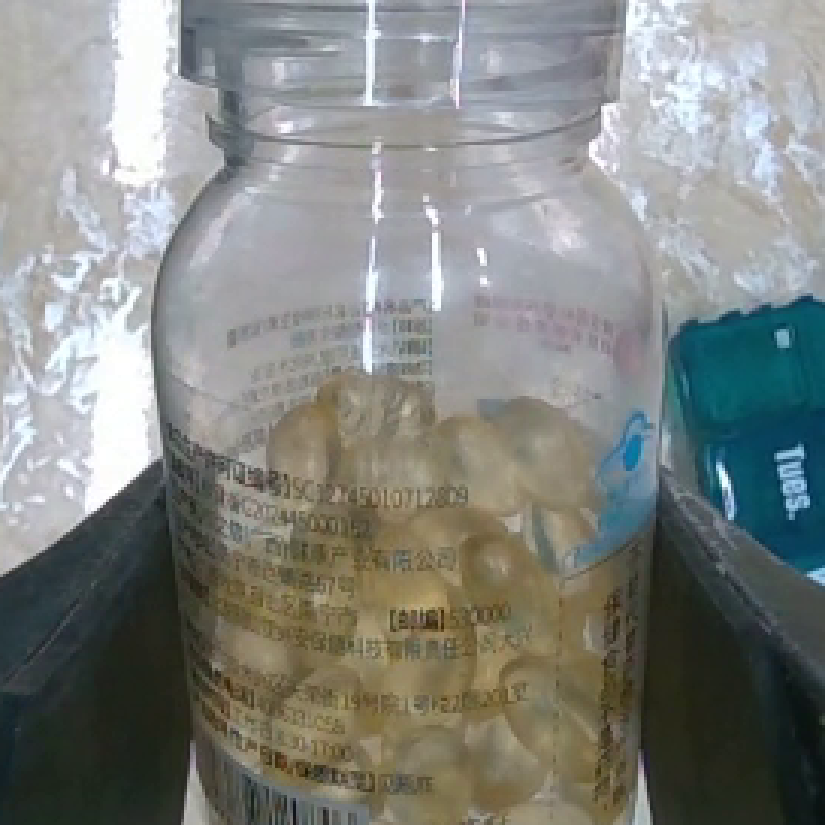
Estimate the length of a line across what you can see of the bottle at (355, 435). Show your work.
True span ≈ 4.7 cm
Edge pixels: (164, 435), (657, 435)
Apparent span = 657 − 164 = 493 px
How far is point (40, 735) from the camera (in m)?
0.080
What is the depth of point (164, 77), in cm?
30.8
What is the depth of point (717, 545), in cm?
11.4
